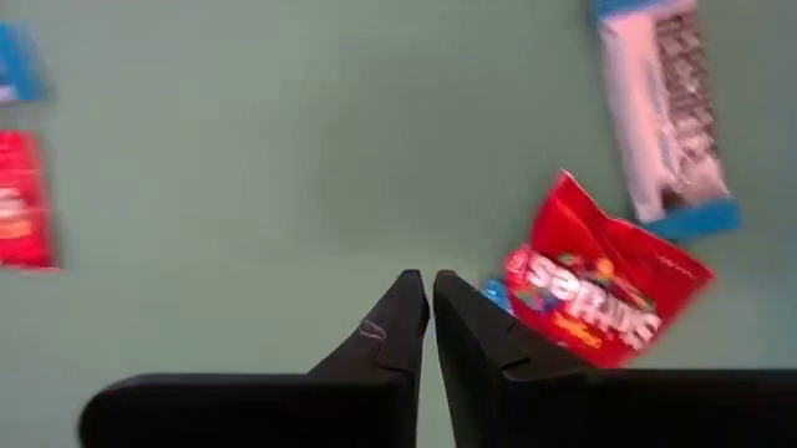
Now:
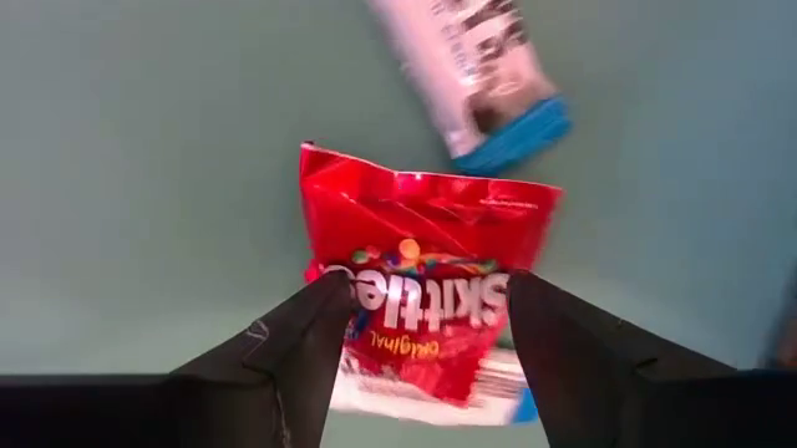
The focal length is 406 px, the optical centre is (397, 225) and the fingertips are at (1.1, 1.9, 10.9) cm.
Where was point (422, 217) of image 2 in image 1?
[616, 251]
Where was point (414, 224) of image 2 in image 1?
[609, 253]
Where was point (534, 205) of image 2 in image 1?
[693, 277]
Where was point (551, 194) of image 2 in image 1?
[705, 274]
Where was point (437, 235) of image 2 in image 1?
[623, 267]
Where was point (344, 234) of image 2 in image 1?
[561, 237]
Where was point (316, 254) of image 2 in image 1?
[532, 243]
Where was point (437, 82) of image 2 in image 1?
[642, 167]
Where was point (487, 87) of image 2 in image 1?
[678, 182]
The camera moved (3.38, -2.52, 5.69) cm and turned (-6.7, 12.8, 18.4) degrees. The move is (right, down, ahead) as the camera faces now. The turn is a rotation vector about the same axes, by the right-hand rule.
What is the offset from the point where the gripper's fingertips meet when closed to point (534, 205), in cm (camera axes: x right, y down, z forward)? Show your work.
Match in image 1: (693, 277)
Lens distortion: small
With the camera's turn undone = (693, 277) rotated by (6.7, -12.8, -18.4) degrees = (568, 155)
Shift in y = 155 - 205 = -50 px
Pixels from centre = 155 - 225 = -70 px
Depth = (focal length · move down - pixels from centre · move ahead) / shift = (406 · (-2.52) - (-70) · 5.69) / (-50) = (-1023.12 - (-398.3)) / (-50) = -624.82 / (-50) = 12.5 cm
Right of the camera = (x - centre x) · depth / focal length = (534 - 397) · 12.5 / 406 = 4.2 cm
Down from the camera = (y - centre y) · depth / focal length = (205 - 225) · 12.5 / 406 = -0.6 cm
From the fingertips = (right, down, depth) - fingertips = (4.2, -0.6, 12.5) - (1.1, 1.9, 10.9) = (3.1, -2.5, 1.6) cm
Between the fingers? no
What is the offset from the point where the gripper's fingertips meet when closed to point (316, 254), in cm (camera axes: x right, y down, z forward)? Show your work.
Match in image 1: (532, 243)
Lens distortion: small
With the camera's turn undone = (532, 243) rotated by (6.7, -12.8, -18.4) degrees = (430, 169)
Shift in x = 430 - 316 = 114 px
Pixels from centre = 430 - 397 = 33 px
Depth = (focal length · move right - pixels from centre · move ahead) / shift = (406 · 3.38 - 33 · 5.69) / 114 = (1372.28 - 187.77) / 114 = 1184.51 / 114 = 10.4 cm
Right of the camera = (x - centre x) · depth / focal length = (316 - 397) · 10.4 / 406 = -2.1 cm
Down from the camera = (y - centre y) · depth / focal length = (254 - 225) · 10.4 / 406 = 0.7 cm
From the fingertips = (right, down, depth) - fingertips = (-2.1, 0.7, 10.4) - (1.1, 1.9, 10.9) = (-3.2, -1.2, -0.5) cm
Between the fingers? maybe
